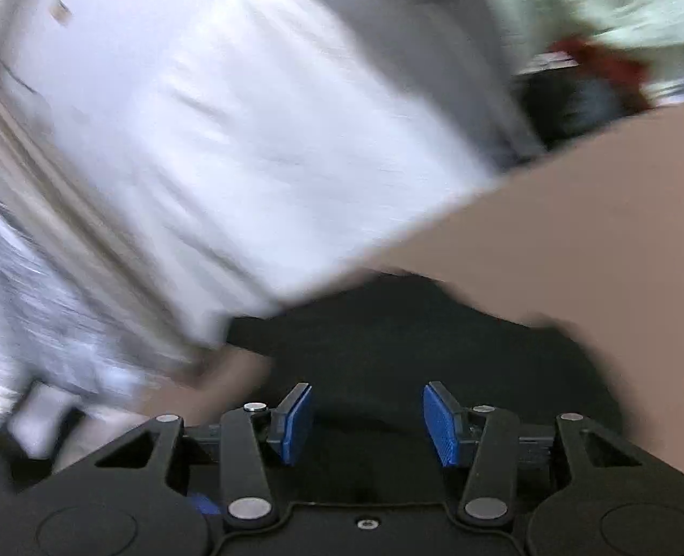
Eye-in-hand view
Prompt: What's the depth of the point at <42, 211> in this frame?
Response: 1255 mm.

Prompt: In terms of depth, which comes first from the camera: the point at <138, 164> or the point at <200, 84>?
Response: The point at <200, 84>.

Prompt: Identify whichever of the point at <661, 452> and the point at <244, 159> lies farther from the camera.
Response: The point at <244, 159>.

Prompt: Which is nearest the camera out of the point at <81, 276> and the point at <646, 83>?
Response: The point at <646, 83>.

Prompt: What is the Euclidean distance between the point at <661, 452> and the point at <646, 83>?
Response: 859 mm.

